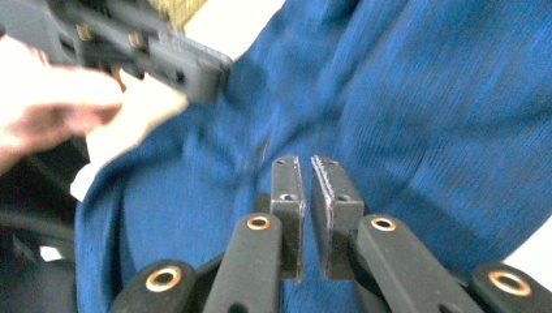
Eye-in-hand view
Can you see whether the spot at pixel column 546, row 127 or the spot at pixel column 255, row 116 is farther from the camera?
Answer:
It's the spot at pixel column 255, row 116.
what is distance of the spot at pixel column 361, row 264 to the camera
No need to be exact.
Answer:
I'd estimate 7 centimetres.
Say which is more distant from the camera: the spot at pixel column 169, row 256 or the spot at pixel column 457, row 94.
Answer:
It would be the spot at pixel column 169, row 256.
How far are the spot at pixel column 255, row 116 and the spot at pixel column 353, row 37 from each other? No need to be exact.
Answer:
I get 8 centimetres.
